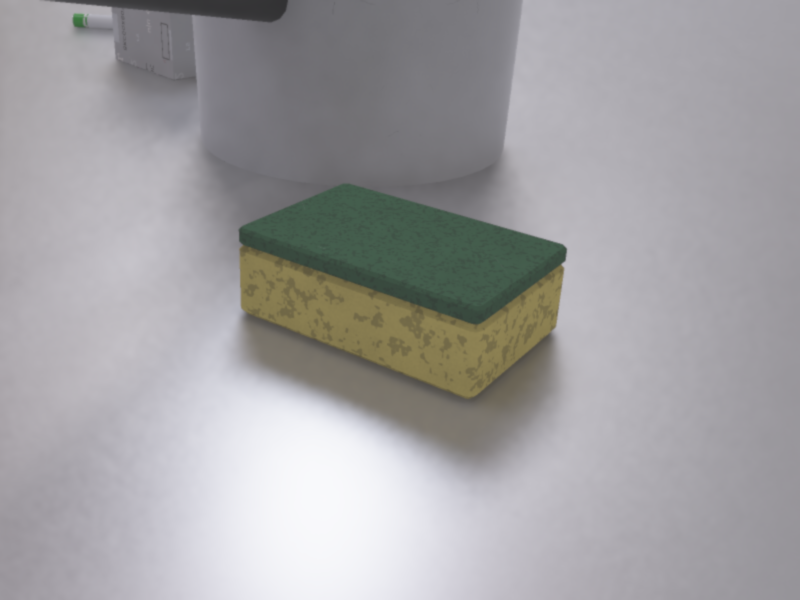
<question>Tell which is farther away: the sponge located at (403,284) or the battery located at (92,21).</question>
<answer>The battery, by depth.</answer>
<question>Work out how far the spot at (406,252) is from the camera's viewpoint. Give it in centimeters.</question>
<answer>It's about 30.0 cm away.</answer>
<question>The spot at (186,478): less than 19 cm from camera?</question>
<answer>no</answer>
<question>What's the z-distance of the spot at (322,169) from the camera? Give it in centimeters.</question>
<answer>About 44.2 cm from the camera.</answer>
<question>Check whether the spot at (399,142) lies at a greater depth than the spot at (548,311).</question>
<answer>yes</answer>
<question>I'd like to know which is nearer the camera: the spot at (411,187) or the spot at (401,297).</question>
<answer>The spot at (401,297), by the look of it.</answer>
